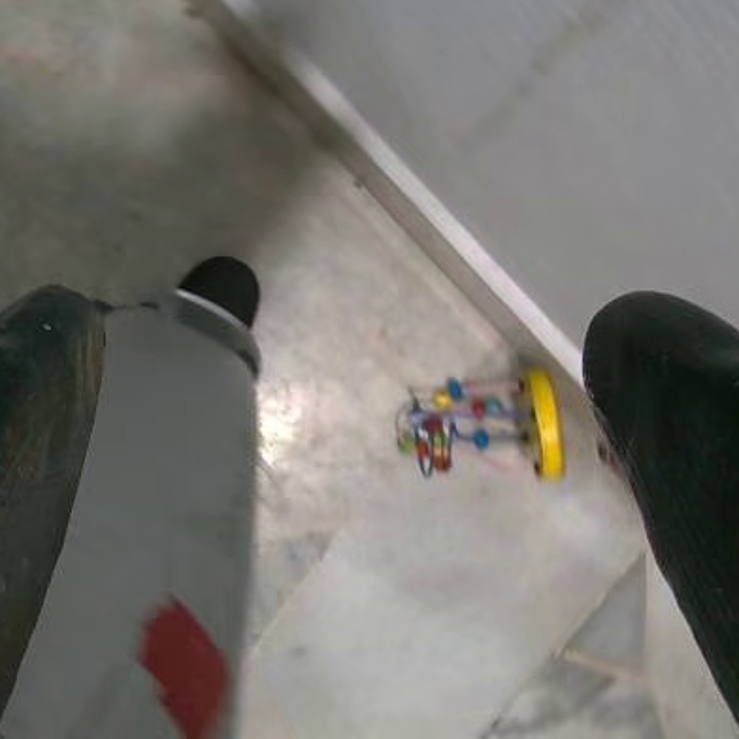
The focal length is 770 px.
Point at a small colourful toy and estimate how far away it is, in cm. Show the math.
Location: (474, 419)
Endpoints: (396, 422), (562, 422)
Apparent span = 562 - 396 = 166 px
Real span: about 13.7 cm
Depth = focal length * real span / apparent span = 770 * 13.7 / 166 = 63.5 cm
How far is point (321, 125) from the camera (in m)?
0.61
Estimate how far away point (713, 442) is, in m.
0.07
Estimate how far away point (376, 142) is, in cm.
57.5
